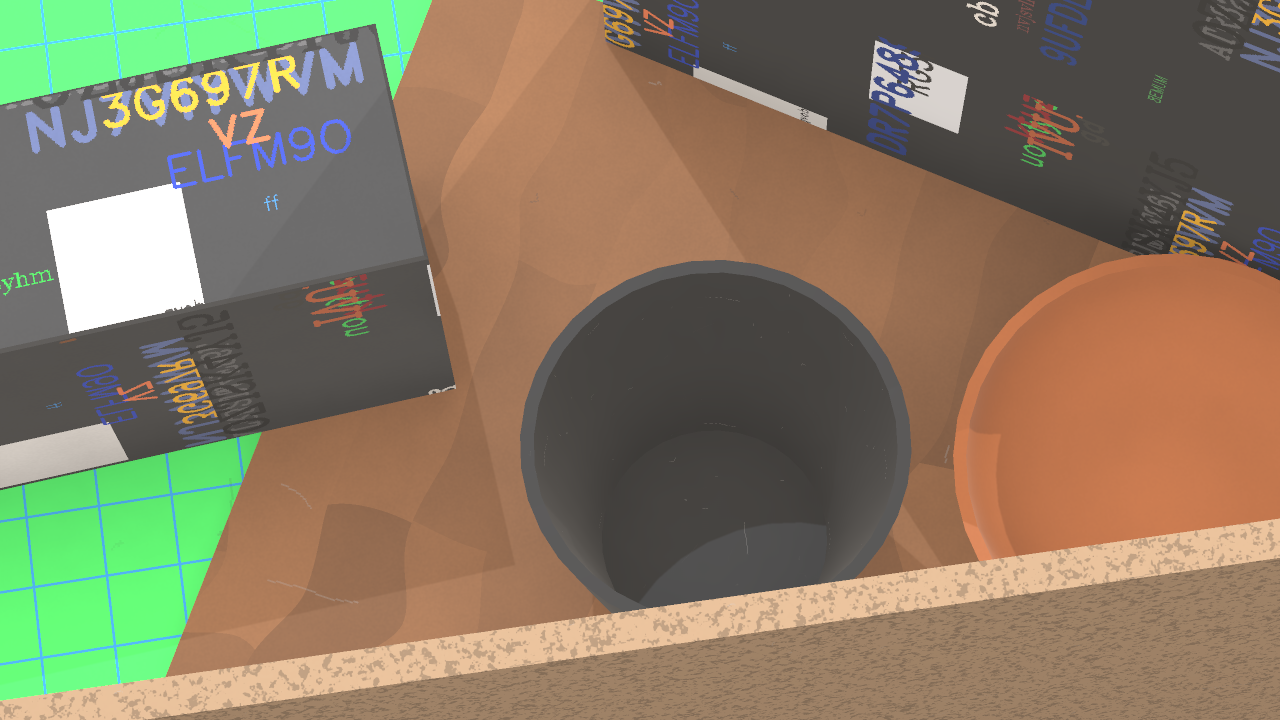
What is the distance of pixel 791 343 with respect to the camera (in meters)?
0.791

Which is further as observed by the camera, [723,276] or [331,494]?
[331,494]

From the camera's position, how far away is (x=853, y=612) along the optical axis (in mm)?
602

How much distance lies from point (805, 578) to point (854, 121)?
0.114 m

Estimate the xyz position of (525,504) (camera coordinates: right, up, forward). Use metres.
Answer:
(-0.027, -0.035, 0.838)

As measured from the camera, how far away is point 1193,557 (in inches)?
23.77

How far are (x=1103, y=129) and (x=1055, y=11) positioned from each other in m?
0.053

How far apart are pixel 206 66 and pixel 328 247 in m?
0.052

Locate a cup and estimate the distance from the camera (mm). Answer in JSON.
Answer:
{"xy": [714, 438], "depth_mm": 838}

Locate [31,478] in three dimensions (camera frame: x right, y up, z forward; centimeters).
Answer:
(-14.6, -2.8, 83.8)

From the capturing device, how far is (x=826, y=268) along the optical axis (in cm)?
85.6

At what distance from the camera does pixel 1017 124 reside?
81.4cm

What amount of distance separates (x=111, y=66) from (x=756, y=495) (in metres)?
0.198

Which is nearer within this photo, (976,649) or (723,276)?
(976,649)

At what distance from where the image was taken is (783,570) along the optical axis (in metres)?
0.828

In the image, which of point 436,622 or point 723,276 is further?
point 436,622

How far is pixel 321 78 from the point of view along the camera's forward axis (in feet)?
2.542

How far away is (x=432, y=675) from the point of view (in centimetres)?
59.9
